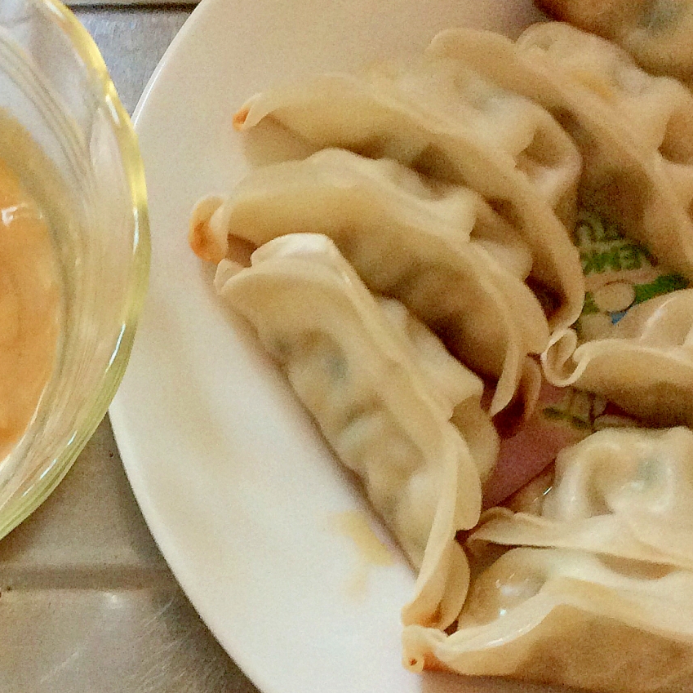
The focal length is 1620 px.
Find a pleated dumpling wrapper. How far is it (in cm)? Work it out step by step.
Position in the image: (376, 400)
Endpoints: (278, 240), (464, 593)
Apparent span = √((464 - 278)² + (593 - 240)²) = 399 px
Actual span ≈ 7.7 cm
Depth = focal length · actual span / apparent span = 1620 · 7.7 / 399 = 31.3 cm
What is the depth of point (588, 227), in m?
0.347
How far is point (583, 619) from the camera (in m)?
0.294
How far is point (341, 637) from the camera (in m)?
0.295
